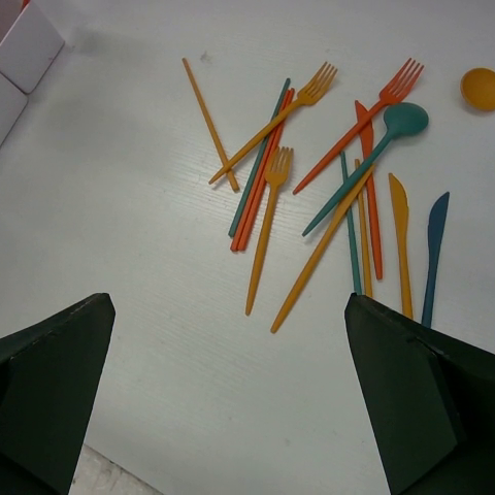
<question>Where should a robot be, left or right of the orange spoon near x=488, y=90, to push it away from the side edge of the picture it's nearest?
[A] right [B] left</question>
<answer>[A]</answer>
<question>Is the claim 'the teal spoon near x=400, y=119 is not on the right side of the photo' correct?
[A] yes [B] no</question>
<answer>[B]</answer>
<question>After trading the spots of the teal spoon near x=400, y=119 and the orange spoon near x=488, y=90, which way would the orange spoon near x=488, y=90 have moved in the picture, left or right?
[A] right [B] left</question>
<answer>[B]</answer>
